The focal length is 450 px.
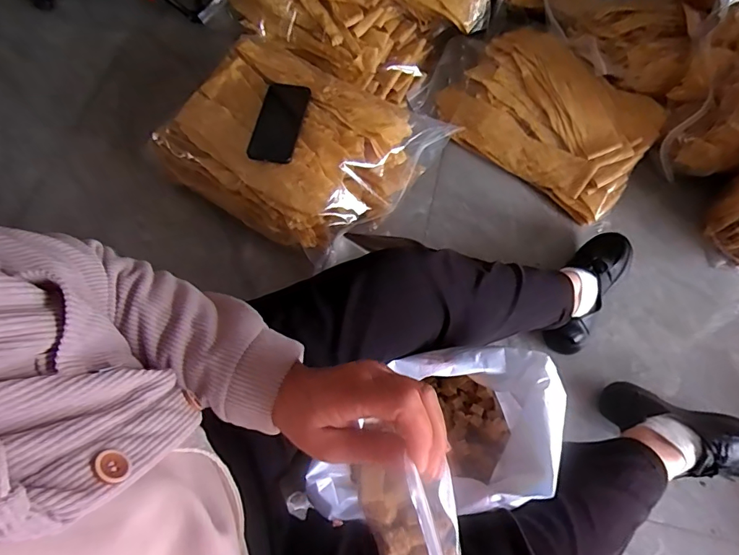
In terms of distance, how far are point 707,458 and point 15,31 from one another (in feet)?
5.712

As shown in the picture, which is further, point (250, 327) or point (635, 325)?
point (635, 325)

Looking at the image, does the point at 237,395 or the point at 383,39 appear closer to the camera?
the point at 237,395

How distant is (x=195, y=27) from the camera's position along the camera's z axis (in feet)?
3.738

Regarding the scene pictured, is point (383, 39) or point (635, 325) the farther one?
point (383, 39)

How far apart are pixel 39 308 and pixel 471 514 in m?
0.476

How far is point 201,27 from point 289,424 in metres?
1.146

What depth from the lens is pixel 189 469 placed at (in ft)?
0.868

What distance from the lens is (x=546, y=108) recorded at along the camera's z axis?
903 millimetres

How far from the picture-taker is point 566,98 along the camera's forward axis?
0.891 metres

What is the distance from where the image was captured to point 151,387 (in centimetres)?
27.6

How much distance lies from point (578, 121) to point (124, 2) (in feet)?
3.745

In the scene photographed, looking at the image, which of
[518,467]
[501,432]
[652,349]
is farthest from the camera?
[652,349]

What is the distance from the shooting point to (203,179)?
2.750ft

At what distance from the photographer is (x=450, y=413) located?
692mm

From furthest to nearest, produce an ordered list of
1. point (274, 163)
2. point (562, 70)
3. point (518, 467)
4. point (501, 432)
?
point (562, 70), point (274, 163), point (501, 432), point (518, 467)

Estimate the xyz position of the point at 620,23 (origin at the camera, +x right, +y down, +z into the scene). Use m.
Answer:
(0.553, -0.558, 0.999)

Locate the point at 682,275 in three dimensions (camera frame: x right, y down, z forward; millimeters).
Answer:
(638, -3, 924)

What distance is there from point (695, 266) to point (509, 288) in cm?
52.6

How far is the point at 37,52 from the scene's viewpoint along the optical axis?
1.142 meters

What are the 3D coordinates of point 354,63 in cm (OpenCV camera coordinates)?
(-3.2, -45.2, 95.8)

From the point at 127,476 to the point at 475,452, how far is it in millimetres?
541

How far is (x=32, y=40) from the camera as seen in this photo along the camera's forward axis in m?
1.152
